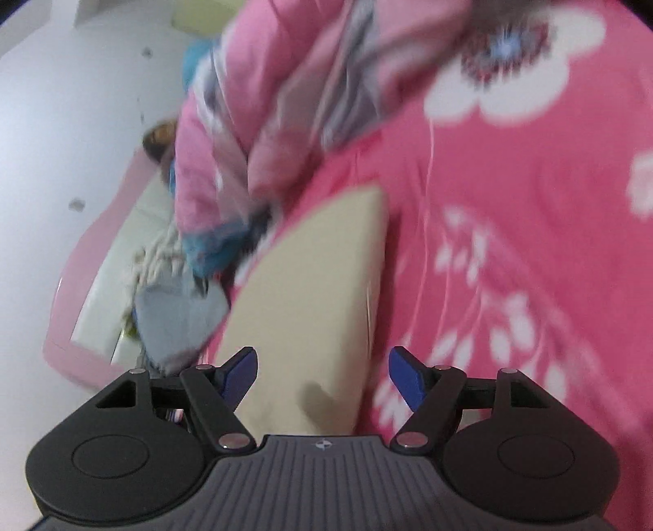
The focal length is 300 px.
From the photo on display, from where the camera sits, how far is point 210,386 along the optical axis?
8.0 cm

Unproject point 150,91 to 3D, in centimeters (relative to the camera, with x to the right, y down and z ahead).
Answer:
(-101.3, -108.9, 130.1)

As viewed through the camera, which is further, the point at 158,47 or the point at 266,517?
the point at 158,47

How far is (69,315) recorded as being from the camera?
0.854 metres

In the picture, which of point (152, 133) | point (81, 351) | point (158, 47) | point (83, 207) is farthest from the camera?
point (158, 47)

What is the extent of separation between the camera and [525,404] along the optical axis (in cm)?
6.6

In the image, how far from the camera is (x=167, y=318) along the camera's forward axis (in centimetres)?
65.3

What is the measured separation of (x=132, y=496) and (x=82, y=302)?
4.118 feet

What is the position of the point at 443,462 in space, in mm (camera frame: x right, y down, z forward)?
(22, 34, 46)

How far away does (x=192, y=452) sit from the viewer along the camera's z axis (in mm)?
48

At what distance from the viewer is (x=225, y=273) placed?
2.155 ft

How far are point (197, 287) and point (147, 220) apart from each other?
680mm

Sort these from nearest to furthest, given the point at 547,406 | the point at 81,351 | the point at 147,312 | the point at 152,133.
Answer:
the point at 547,406 → the point at 147,312 → the point at 81,351 → the point at 152,133

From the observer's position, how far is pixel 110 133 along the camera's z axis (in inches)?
44.53

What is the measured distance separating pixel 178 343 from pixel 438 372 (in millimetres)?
650

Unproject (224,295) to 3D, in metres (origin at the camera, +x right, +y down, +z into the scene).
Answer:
(-0.216, 0.036, 0.632)

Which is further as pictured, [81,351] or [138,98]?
[138,98]

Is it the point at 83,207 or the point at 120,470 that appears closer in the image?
the point at 120,470

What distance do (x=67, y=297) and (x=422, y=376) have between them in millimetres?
1300

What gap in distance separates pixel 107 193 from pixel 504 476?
1.507m

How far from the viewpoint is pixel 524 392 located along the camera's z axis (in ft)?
0.224

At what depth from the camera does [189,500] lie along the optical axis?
0.114 feet

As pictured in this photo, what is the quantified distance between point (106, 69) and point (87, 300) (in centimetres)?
144.6
